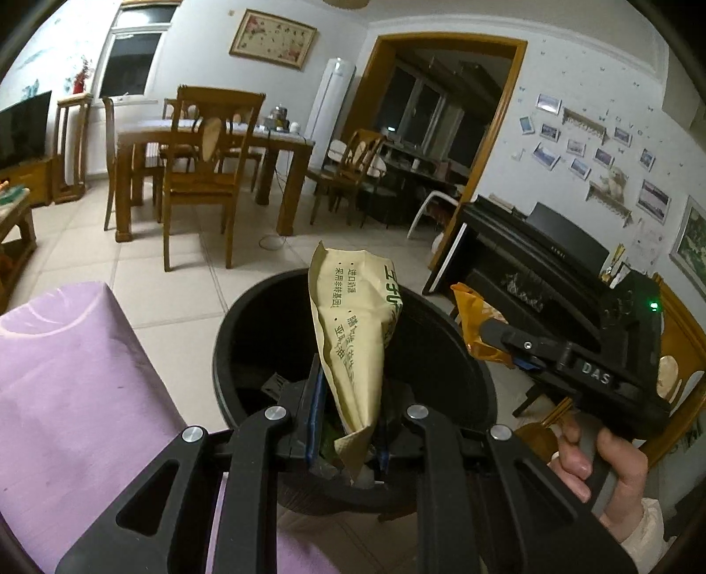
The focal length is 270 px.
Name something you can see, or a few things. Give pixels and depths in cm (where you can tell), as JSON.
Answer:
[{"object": "wooden dining table", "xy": [287, 187], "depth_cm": 184.8}, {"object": "black trash bin", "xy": [247, 318], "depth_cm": 24.0}, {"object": "crumpled beige wrapper", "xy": [353, 335], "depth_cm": 9.6}, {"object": "orange packet", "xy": [470, 309], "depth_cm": 19.0}, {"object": "purple cloth", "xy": [71, 375]}, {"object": "pale tiled floor", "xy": [176, 291], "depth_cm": 117.8}]

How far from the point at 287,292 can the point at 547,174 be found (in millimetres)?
1995

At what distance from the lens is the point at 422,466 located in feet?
0.211

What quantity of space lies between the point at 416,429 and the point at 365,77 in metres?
3.863

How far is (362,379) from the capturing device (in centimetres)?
8.4

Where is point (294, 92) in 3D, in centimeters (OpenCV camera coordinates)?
(-64.7, -248.4, 263.3)

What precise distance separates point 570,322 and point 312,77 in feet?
11.908

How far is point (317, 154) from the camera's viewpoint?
3000 mm

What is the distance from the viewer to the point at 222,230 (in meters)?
1.806

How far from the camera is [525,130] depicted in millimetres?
1414

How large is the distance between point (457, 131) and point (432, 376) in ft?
16.166

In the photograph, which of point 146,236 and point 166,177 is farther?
point 146,236

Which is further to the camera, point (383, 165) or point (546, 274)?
point (383, 165)

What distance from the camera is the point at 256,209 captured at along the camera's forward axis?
2.310m

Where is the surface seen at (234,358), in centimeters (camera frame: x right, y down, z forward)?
(-9.1, 5.1, 20.2)

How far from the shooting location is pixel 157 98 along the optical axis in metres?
1.802

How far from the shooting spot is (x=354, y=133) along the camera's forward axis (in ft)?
8.093

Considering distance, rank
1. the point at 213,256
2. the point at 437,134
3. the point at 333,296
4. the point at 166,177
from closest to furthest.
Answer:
the point at 333,296
the point at 166,177
the point at 213,256
the point at 437,134
